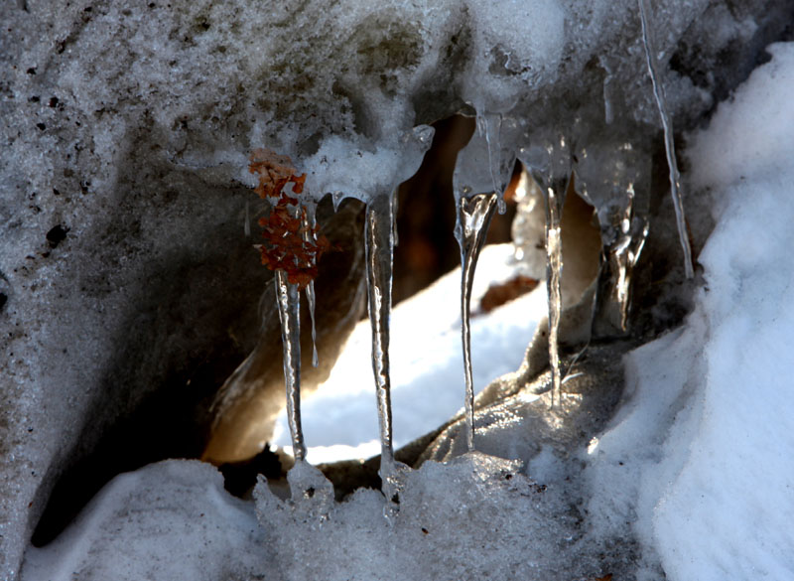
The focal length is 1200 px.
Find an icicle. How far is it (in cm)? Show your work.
Pixel: (379, 327)
Opposite edges: (376, 196), (388, 500)
Size in pixels = √((388 - 376)² + (500 - 196)²) = 304 px
Physical size ≈ 14.5 cm
Distance from the camera = focal length · physical size / size in pixels = 1200 · 14.5 / 304 = 57.2 cm
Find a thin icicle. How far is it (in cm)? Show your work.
Pixel: (476, 217)
Opposite edges: (470, 449), (488, 115)
Size in pixels = √((488 - 470)² + (449 - 115)²) = 334 px
Physical size ≈ 16.4 cm
Distance from the camera = focal length · physical size / size in pixels = 1200 · 16.4 / 334 = 58.9 cm
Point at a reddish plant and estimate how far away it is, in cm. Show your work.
Pixel: (286, 220)
Opposite edges: (266, 149), (305, 287)
Size in pixels = √((305 - 266)² + (287 - 149)²) = 143 px
Physical size ≈ 6.7 cm
Distance from the camera = focal length · physical size / size in pixels = 1200 · 6.7 / 143 = 56.2 cm
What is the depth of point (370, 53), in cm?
55.0
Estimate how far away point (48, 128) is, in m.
0.519
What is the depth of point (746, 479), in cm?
49.9
